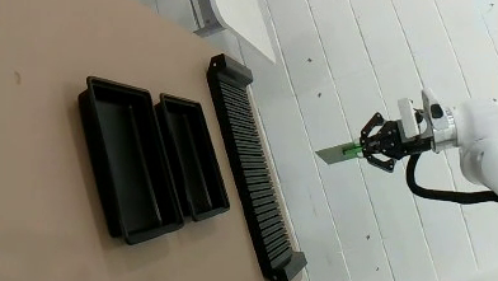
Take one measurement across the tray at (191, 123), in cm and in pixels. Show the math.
True size ≈ 18.9 cm
Edge pixels: (174, 97), (208, 216)
Size in pixels = √((208 - 174)² + (216 - 97)²) = 124 px
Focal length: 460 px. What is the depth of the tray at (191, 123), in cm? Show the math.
Distance from the camera = focal length × true size / size in pixels = 460 × 18.9 / 124 = 70.1 cm
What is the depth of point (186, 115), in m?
0.733
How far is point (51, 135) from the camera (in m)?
0.417
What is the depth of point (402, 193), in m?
2.025
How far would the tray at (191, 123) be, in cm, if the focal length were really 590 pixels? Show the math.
Distance from the camera = focal length × true size / size in pixels = 590 × 18.9 / 124 = 89.9 cm
